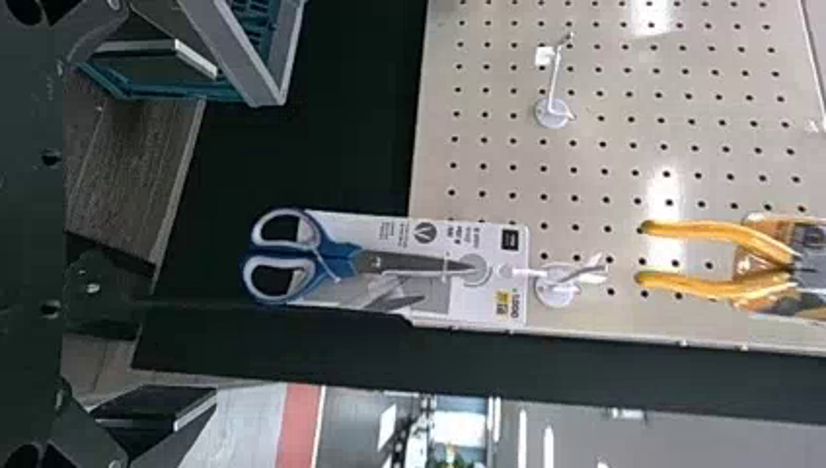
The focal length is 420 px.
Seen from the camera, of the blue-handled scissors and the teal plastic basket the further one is the teal plastic basket.
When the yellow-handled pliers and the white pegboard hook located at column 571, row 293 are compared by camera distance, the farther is the white pegboard hook.
